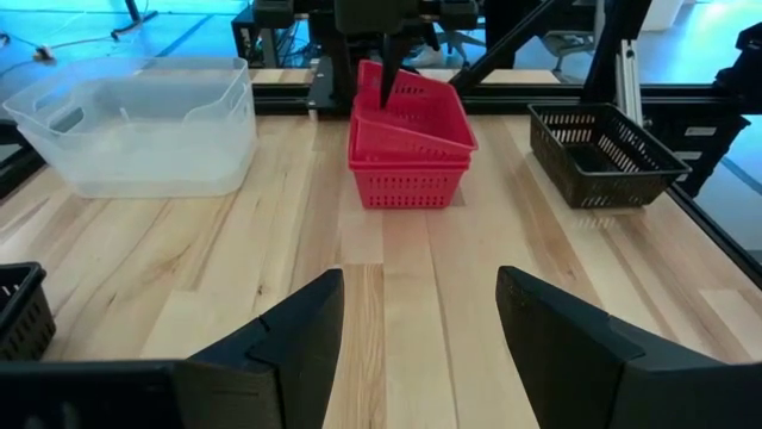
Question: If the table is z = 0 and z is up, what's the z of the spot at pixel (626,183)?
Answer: 39 millimeters

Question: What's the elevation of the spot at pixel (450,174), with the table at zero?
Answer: 50 millimeters

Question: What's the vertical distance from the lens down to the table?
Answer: 253 millimeters

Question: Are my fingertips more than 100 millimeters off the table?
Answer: yes

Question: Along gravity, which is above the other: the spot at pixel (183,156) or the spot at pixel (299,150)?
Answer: the spot at pixel (183,156)

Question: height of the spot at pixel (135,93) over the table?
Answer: 59 millimeters

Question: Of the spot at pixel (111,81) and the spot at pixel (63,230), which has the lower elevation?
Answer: the spot at pixel (63,230)

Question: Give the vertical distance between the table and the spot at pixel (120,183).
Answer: 21 millimeters

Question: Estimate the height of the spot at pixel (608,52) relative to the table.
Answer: 89 millimeters

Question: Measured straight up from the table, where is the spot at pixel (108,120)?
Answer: 30 millimeters

